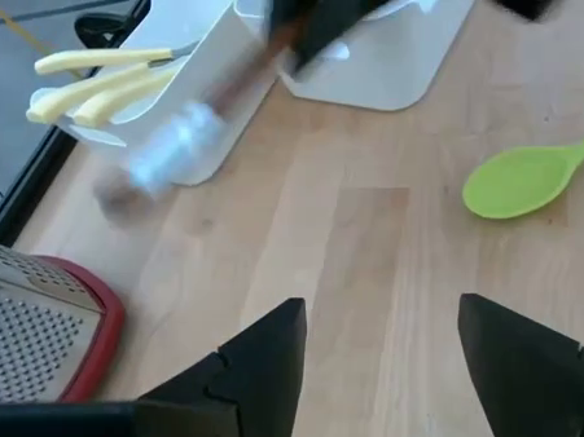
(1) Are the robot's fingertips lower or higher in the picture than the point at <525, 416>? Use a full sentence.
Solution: In the picture, the robot's fingertips appear higher than the point at <525, 416>.
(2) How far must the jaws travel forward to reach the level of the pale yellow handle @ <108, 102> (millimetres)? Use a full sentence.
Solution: Measured along the approach axis, the fingertips are short of the pale yellow handle @ <108, 102> by 190 millimetres.
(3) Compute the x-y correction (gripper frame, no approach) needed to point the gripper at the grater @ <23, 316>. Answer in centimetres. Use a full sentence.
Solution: To center the grater @ <23, 316> on the tool axis, the gripper moves 18.1 centimetres to the left and 6.1 centimetres down.
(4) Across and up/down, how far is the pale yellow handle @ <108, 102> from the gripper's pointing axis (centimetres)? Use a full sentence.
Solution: To line the gripper up with the pale yellow handle @ <108, 102> in its own frame, it should move 16.3 centimetres to the left and 4.5 centimetres up.
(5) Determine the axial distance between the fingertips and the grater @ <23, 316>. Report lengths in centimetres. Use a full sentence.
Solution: Projected onto the approach axis, the distance from the fingertips to the grater @ <23, 316> comes to 9.8 centimetres.
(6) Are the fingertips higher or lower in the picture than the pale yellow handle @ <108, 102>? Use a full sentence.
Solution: The fingertips are lower in the picture.
